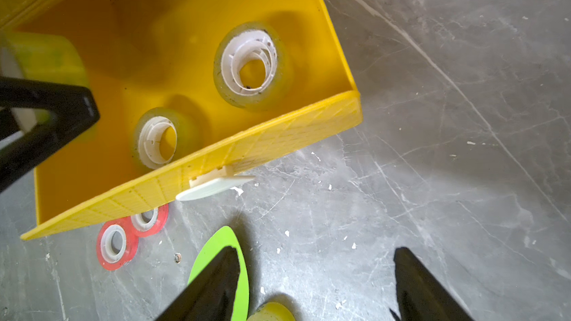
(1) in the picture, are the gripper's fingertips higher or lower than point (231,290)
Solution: higher
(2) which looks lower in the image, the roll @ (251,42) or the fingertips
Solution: the fingertips
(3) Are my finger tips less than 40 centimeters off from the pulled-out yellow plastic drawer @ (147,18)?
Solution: yes
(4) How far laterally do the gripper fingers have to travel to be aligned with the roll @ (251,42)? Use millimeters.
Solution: left: 39 millimeters
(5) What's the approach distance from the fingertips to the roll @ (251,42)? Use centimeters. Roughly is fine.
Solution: 9 centimeters
